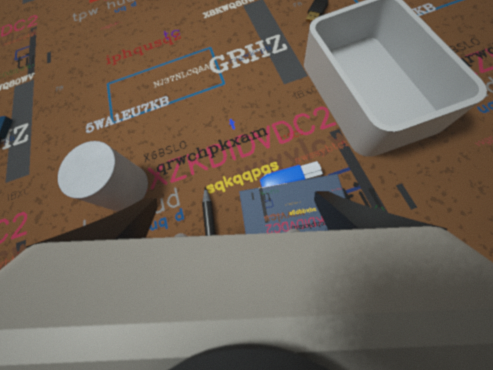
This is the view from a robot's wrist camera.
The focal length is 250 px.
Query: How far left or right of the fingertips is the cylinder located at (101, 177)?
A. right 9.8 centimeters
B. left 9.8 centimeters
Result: B
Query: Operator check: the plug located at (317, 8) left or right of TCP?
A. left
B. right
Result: B
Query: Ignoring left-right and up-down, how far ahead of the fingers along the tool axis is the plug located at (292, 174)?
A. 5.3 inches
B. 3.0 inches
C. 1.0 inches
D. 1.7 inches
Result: B
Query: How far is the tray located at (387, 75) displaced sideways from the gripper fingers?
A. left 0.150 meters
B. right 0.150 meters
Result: B
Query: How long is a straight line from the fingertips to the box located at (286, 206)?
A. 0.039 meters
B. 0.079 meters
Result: A
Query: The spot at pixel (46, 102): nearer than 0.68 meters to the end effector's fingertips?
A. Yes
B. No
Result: A
